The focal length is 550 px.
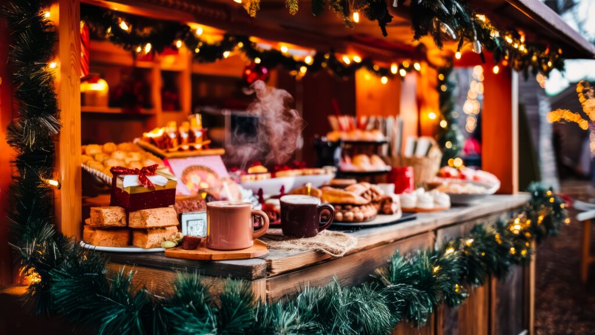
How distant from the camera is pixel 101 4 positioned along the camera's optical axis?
2.49 m

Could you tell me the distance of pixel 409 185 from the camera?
10.5 ft

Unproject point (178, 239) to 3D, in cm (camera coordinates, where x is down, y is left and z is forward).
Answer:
(24, 40, 186)

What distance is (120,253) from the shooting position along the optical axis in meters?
1.85

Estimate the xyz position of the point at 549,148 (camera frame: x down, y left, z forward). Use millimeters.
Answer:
(-419, -5436, 11797)

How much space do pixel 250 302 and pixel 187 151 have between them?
3.99ft

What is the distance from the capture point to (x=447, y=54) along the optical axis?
439 centimetres

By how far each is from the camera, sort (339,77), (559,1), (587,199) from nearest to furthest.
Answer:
1. (339,77)
2. (559,1)
3. (587,199)

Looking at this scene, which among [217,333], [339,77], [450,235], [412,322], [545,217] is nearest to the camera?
[217,333]

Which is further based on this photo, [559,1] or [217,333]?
[559,1]

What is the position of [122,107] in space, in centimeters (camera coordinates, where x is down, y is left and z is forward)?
(-64, 187, 587)

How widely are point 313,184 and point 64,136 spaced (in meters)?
1.49

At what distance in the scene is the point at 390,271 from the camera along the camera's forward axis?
86.2 inches

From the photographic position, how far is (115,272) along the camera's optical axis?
5.99 feet

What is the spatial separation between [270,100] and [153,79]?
3.80 m

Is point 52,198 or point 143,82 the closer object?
point 52,198

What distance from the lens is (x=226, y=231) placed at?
170cm

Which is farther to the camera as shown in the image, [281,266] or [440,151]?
[440,151]

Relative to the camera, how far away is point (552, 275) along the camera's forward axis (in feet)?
22.0

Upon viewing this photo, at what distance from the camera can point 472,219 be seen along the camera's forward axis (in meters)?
3.20

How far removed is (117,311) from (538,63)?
293 cm

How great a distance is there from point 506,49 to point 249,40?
5.59ft

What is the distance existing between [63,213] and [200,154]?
0.82 m
